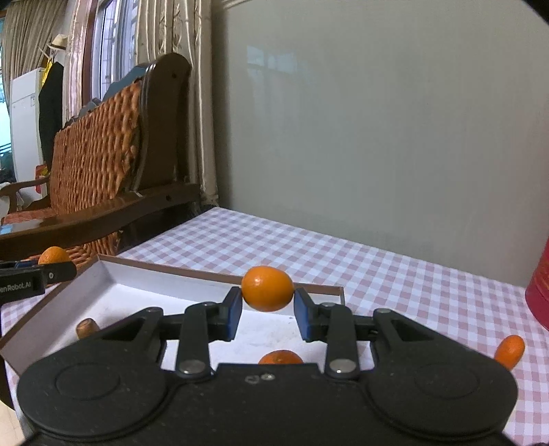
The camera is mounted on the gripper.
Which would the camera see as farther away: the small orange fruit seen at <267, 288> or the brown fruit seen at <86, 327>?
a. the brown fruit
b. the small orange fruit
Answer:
a
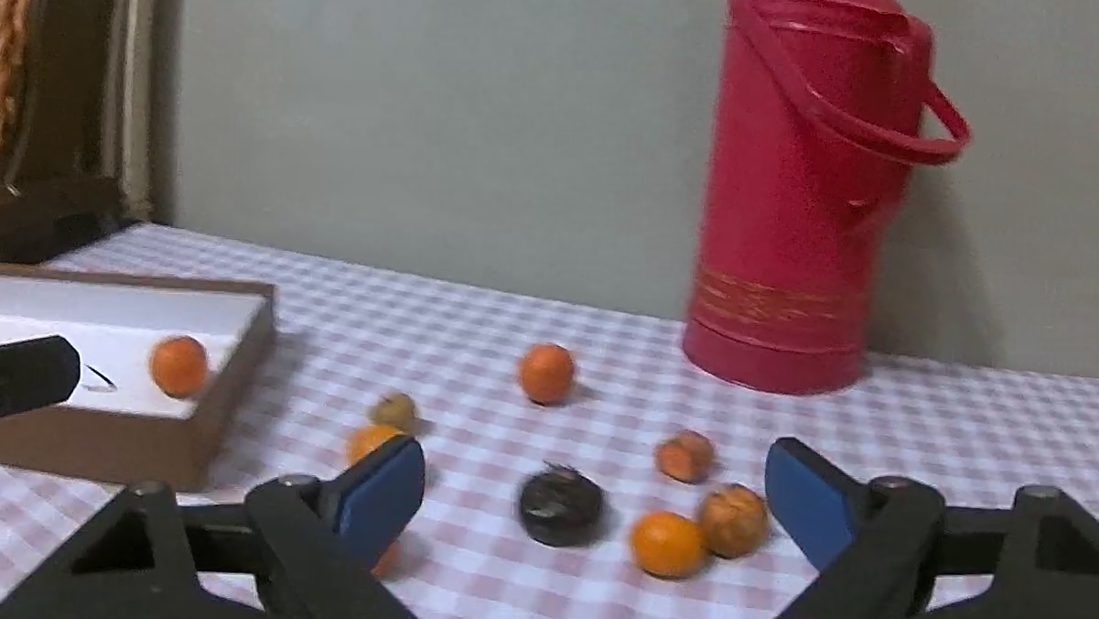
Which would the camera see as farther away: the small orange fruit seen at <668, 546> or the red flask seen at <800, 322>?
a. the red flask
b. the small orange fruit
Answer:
a
